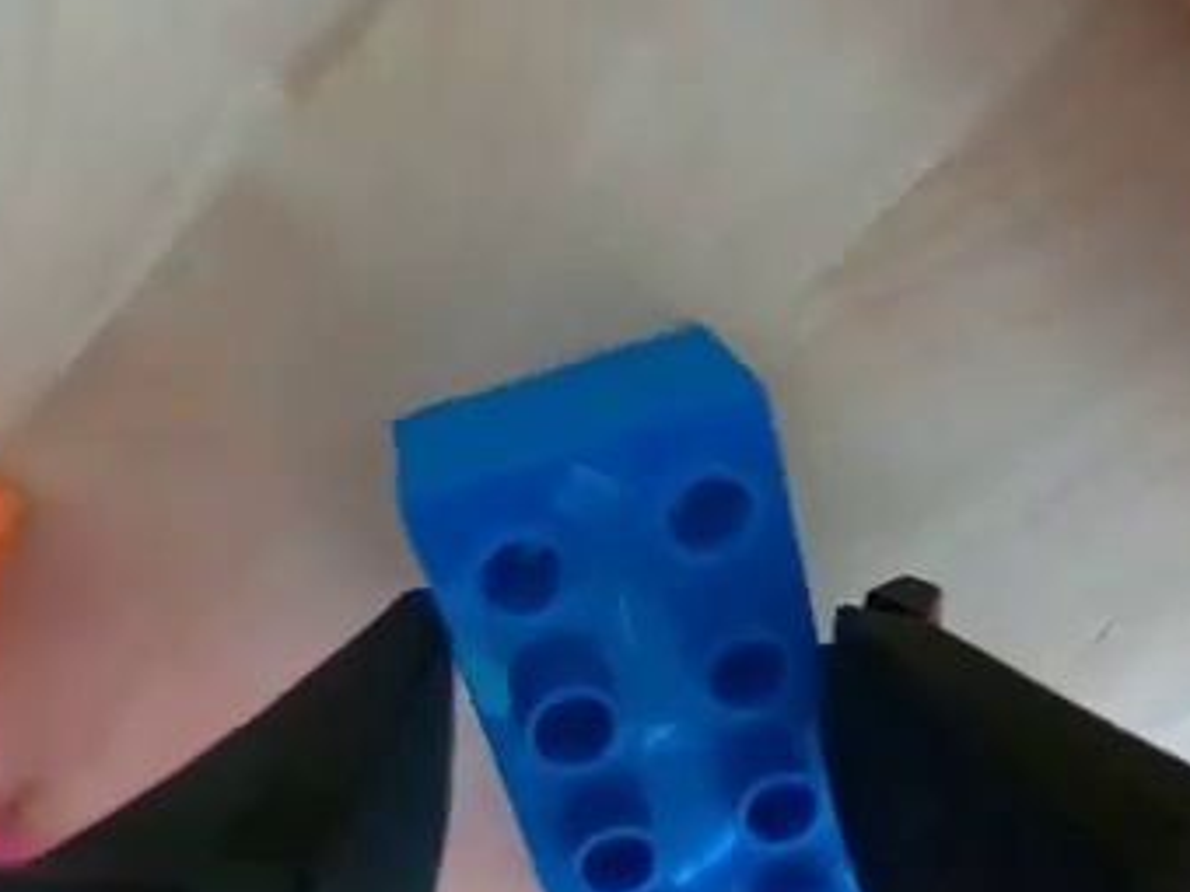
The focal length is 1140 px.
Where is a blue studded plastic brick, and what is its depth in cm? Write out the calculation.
Location: (589, 480)
Edge pixels: (484, 728), (813, 629)
Span in pixels = sqrt((813 - 484)**2 + (728 - 629)**2) = 344 px
Real span ~ 3.0 cm
Depth = focal length * real span / span in pixels = 1140 * 3.0 / 344 = 9.9 cm
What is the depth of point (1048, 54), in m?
0.10
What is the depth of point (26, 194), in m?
0.10
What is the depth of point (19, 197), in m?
0.10
